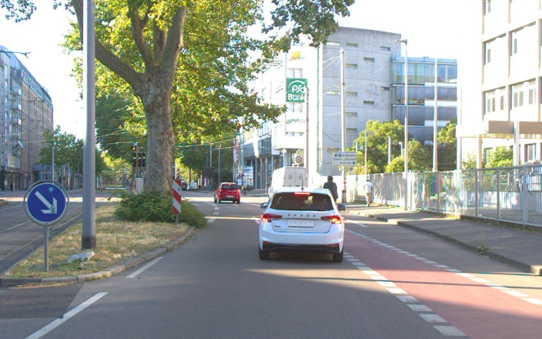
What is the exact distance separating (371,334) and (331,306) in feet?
4.96

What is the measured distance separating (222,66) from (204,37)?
8.41 ft

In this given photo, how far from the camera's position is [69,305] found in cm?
830

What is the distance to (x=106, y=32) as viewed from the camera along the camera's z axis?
34.1m

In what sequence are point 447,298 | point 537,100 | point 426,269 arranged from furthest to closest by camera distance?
1. point 537,100
2. point 426,269
3. point 447,298

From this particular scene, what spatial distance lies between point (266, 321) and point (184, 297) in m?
1.66

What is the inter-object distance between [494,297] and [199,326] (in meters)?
4.62

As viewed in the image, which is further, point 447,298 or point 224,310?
point 447,298

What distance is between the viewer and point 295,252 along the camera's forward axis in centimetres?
1287

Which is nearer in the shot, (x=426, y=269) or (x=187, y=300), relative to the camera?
(x=187, y=300)

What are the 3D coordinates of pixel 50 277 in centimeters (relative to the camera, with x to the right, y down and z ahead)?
(-332, 155, 1025)

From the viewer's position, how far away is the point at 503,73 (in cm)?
6327

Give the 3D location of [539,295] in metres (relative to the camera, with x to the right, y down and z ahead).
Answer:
(3.95, 1.76, 9.98)

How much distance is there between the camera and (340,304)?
8.66m

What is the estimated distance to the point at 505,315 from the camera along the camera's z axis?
8.28m

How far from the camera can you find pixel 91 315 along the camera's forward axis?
7.72m

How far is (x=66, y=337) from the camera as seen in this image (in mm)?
6718

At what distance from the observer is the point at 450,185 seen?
29.8 metres

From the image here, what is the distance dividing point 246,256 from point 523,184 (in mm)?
11674

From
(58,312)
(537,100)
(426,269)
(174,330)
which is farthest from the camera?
(537,100)

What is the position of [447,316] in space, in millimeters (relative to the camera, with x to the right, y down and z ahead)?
(2092, 1656, 8028)

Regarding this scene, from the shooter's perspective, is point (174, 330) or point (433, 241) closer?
point (174, 330)

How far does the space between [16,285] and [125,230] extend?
856 centimetres
